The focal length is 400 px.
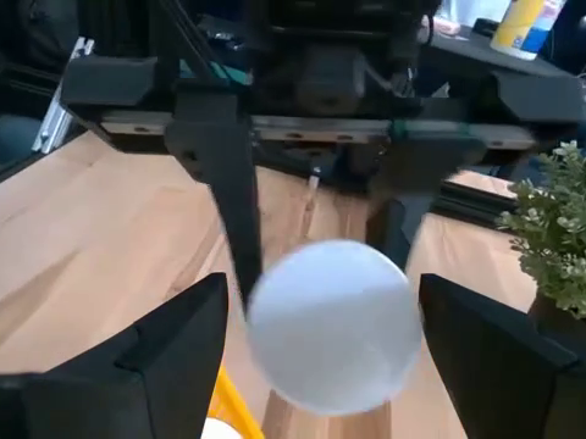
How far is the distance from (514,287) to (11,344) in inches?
18.37

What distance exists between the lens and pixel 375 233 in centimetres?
15.8

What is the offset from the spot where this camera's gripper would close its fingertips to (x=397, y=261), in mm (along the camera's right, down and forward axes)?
(27, -4, 33)

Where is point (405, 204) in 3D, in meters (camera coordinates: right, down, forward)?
(0.040, -0.005, 0.142)

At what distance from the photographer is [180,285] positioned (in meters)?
0.337

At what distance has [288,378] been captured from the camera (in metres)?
0.100

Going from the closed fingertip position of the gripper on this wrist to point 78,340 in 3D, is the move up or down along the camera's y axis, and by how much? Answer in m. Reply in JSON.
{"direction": "down", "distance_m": 0.066}

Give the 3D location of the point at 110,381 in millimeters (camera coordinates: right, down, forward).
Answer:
(-24, 22, 53)

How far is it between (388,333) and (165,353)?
0.189 feet

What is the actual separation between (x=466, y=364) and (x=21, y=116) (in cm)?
65.3

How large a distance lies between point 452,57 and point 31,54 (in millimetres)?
831

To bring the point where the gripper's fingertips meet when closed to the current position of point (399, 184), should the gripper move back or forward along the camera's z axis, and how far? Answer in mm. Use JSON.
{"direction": "forward", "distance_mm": 32}

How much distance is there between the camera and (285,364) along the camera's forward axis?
0.329 feet

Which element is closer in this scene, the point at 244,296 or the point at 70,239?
the point at 244,296

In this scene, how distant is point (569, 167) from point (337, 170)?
0.285 meters

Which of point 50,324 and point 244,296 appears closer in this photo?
point 244,296

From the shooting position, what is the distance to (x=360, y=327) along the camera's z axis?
10.0 cm

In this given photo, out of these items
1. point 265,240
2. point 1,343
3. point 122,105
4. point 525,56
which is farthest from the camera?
point 525,56

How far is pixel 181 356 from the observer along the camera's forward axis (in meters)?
0.072

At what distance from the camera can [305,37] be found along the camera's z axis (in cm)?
13.5

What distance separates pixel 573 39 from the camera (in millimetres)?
2637

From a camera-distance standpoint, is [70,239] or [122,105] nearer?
[122,105]

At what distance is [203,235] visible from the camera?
0.398 m

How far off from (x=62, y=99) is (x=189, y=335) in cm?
10.1

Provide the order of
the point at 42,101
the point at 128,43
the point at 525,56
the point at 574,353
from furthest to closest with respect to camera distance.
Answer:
the point at 525,56
the point at 42,101
the point at 128,43
the point at 574,353

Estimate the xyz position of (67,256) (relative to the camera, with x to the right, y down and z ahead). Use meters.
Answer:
(-0.192, 0.032, 0.337)

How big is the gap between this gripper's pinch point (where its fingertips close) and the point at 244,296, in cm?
4.3
